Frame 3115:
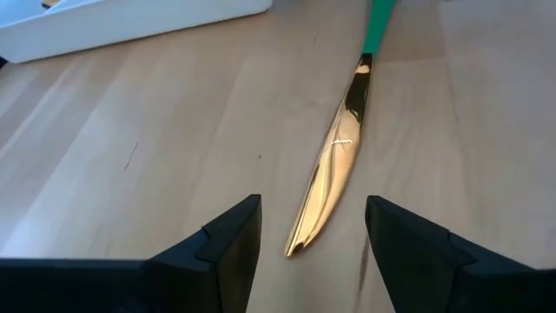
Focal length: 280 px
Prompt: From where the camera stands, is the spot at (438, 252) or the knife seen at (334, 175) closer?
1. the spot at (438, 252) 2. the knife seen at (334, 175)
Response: 1.

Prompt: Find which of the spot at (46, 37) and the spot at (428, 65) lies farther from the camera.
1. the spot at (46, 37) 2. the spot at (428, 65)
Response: 1.

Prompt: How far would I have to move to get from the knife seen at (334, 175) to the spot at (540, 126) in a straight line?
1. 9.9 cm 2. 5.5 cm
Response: 1.

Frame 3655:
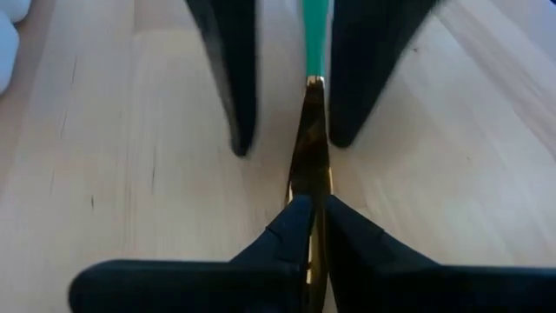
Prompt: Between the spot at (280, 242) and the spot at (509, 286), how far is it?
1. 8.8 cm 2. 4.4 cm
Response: 2.

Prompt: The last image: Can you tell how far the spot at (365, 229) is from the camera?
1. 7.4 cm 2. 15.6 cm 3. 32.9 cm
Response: 1.

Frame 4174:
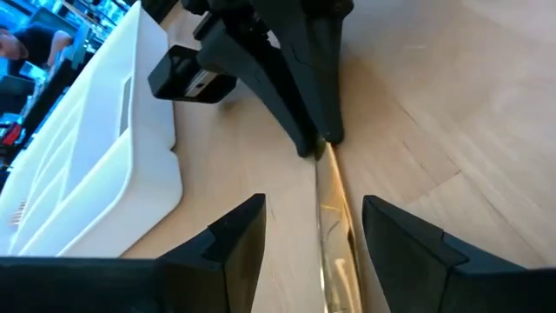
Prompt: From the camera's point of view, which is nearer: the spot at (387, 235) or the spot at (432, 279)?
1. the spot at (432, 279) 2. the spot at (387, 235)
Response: 1.

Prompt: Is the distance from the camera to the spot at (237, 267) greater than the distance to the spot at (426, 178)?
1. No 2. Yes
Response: 1.

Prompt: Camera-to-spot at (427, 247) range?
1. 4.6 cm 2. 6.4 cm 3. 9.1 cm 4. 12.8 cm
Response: 2.

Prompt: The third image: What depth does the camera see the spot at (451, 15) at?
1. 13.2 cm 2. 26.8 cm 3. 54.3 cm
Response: 1.

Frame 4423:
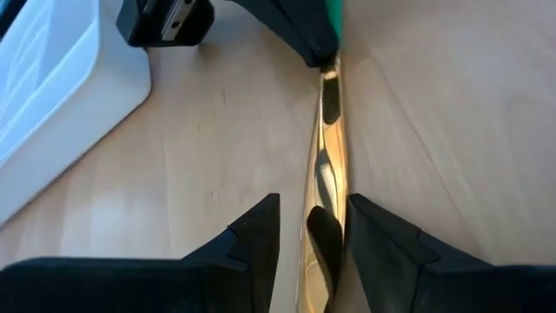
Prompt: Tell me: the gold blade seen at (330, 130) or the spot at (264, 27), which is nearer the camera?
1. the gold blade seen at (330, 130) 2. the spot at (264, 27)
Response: 1.

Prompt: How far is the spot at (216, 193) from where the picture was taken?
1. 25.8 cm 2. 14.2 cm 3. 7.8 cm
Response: 2.

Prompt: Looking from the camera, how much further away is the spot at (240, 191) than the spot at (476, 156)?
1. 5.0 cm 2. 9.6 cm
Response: 1.

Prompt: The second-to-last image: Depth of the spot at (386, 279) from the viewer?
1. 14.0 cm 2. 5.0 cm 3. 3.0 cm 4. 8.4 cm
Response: 4.

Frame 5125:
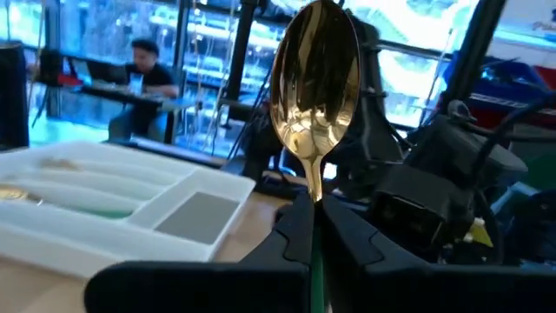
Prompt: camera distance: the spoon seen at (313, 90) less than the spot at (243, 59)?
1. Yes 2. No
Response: 1.

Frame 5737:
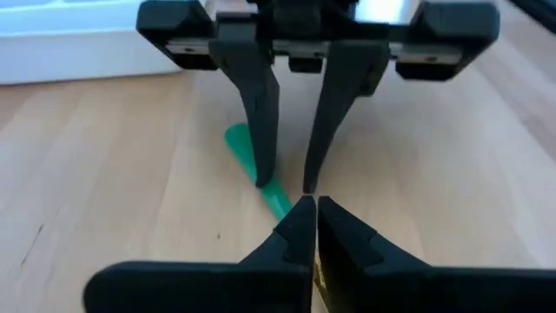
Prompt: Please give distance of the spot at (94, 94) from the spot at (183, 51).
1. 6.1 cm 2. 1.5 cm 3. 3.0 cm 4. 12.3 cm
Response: 4.

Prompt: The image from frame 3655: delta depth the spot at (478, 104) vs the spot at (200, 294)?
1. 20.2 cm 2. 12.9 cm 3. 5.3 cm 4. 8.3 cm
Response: 4.

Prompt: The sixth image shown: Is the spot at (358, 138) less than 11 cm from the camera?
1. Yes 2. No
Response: 2.

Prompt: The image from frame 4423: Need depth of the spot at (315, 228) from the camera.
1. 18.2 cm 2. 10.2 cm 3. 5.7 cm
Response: 2.

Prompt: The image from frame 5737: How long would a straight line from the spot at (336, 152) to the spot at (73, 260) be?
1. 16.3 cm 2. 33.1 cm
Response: 1.

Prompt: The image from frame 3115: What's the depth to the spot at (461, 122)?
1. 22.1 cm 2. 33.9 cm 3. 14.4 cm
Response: 3.

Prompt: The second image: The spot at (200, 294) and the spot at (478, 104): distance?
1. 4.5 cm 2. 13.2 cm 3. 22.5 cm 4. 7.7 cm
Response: 2.

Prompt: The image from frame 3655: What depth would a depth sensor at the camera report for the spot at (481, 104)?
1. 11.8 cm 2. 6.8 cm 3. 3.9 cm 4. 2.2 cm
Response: 1.

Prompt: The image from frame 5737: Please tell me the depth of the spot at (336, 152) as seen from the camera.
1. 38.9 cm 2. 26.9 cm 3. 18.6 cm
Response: 3.

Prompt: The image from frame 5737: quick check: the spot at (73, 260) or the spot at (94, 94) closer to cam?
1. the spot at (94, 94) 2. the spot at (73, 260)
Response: 2.

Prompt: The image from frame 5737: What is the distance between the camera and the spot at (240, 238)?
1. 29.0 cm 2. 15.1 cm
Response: 2.

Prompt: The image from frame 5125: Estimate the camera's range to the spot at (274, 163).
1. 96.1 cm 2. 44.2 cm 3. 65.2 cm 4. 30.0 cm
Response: 3.

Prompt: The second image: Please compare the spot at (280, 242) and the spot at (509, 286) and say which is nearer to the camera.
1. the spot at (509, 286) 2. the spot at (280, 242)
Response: 1.

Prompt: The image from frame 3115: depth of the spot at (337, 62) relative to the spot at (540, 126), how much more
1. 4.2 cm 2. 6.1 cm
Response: 2.

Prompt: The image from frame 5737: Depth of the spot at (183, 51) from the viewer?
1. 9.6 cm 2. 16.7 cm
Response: 2.

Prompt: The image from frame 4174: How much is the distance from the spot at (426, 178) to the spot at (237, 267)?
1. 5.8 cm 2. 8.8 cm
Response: 2.

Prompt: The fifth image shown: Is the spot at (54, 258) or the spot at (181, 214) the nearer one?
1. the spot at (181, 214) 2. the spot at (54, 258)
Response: 2.

